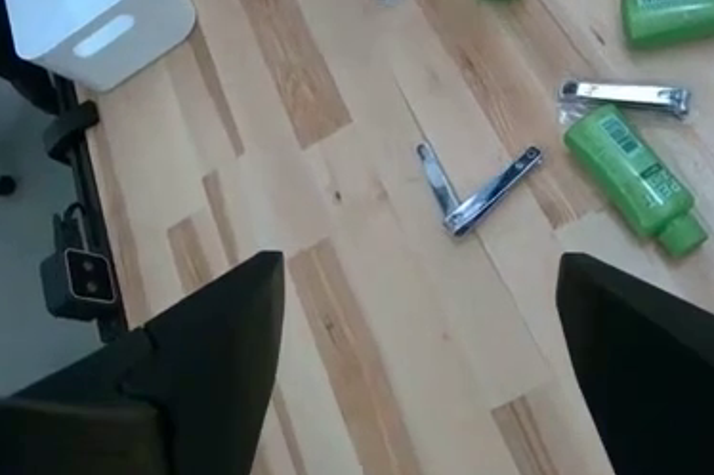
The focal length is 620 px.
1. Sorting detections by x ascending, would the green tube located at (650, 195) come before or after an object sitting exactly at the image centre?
After
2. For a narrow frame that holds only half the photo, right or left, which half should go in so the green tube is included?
Right
